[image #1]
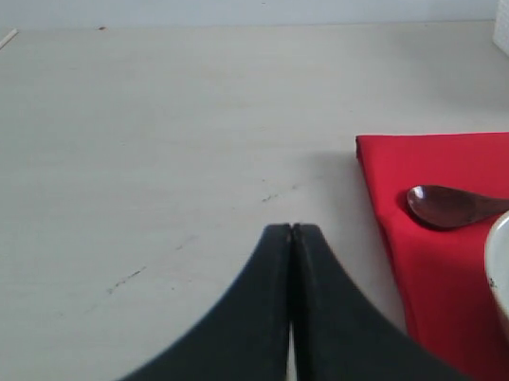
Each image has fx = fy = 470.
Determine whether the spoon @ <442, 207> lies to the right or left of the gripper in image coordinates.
Right
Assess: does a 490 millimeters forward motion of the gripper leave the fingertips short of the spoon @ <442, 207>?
No
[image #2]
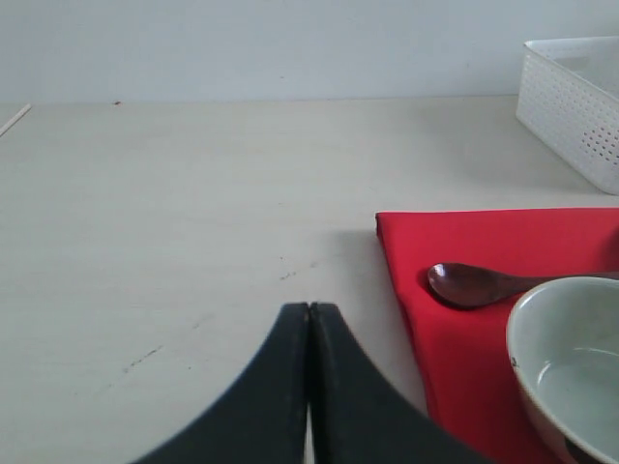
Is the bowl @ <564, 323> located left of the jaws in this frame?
No
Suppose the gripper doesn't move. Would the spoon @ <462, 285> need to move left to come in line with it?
Yes
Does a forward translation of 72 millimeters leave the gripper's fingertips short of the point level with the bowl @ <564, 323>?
Yes
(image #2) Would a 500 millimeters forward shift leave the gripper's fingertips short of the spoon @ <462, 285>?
No
